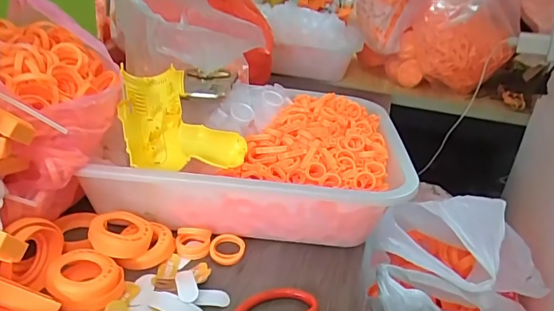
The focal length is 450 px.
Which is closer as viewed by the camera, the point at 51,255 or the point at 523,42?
the point at 51,255

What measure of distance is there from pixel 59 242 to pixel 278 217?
0.207 metres

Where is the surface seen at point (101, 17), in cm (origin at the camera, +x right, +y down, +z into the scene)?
(-33.3, -26.2, 85.3)

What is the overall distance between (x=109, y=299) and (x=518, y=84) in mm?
971

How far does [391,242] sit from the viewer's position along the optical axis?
582mm

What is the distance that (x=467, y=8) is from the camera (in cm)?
103.4

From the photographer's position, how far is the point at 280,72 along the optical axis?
1.024 metres

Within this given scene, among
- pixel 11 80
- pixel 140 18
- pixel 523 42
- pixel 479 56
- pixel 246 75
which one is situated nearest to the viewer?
pixel 11 80

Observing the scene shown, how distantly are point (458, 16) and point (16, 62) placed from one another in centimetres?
91.4

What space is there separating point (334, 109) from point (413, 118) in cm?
44.8

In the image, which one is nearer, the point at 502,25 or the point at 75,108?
the point at 75,108

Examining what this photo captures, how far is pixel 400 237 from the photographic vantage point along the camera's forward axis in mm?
597

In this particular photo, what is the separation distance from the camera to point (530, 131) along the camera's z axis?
91.0cm

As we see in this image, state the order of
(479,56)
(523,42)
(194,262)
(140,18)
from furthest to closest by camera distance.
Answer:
1. (479,56)
2. (523,42)
3. (140,18)
4. (194,262)

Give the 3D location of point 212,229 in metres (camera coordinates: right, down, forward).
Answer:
(-0.069, 0.079, 0.479)

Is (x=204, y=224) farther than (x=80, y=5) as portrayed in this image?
No

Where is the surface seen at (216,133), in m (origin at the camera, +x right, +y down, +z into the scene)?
(-0.065, -0.024, 0.485)

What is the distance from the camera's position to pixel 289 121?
1.789 ft

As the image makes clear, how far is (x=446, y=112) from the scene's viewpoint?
962 mm

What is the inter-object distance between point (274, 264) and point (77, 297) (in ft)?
0.603

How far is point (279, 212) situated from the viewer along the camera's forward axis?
45.1 centimetres

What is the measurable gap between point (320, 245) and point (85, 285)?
9.17 inches

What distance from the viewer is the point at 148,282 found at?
16.32 inches
